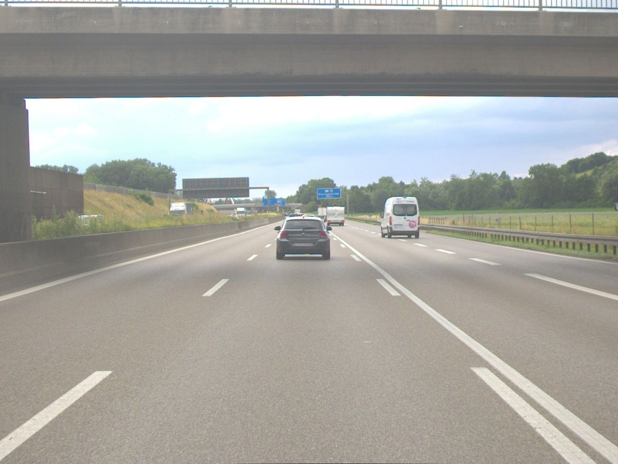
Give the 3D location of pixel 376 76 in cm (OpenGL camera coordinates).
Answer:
(165, 377, -3229)

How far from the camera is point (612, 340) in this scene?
1552 cm

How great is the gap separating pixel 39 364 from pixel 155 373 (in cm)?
155

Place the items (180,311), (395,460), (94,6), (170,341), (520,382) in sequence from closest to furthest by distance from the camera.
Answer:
(395,460)
(520,382)
(170,341)
(180,311)
(94,6)

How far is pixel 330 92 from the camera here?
38723 mm

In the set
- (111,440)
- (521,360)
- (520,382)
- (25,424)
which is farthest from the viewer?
(521,360)

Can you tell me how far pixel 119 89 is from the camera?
35452 mm

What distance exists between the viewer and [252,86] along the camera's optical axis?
3608 centimetres

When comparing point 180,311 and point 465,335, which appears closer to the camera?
point 465,335

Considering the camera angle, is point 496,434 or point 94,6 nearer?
point 496,434

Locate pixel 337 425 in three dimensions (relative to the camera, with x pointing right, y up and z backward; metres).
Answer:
(0.20, -1.36, -9.42)

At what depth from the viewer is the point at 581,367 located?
13003 millimetres

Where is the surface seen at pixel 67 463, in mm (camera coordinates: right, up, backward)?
(-1476, -1403, -8103)

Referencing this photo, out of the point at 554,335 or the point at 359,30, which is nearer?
the point at 554,335

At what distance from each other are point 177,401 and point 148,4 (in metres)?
20.6

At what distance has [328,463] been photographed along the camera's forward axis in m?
7.98

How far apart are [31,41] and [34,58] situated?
0.60 meters

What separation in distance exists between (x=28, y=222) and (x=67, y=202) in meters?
7.80

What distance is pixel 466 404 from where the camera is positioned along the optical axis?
34.1ft

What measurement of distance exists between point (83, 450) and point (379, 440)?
6.36 ft

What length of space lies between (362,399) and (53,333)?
23.2ft

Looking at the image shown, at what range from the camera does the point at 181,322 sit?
60.9ft

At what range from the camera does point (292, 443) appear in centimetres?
878
